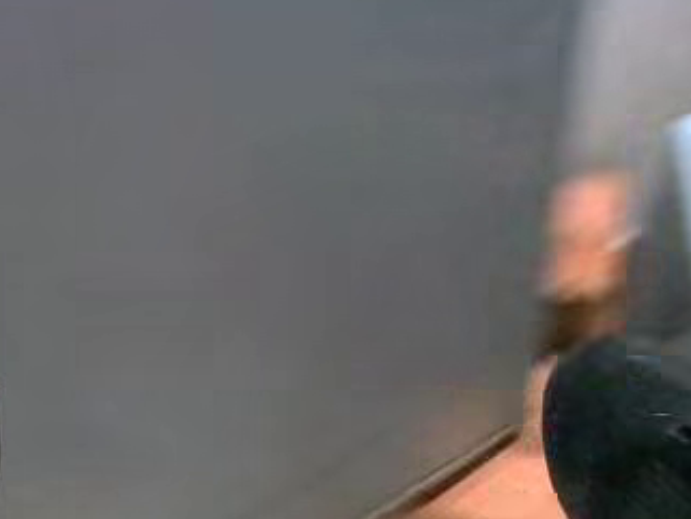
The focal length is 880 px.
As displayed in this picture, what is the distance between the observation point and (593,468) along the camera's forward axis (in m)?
0.087

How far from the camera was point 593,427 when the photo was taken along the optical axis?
0.289 feet

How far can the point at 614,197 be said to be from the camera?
3.368 ft

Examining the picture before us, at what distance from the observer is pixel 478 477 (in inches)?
29.12

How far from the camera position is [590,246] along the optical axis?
37.83 inches
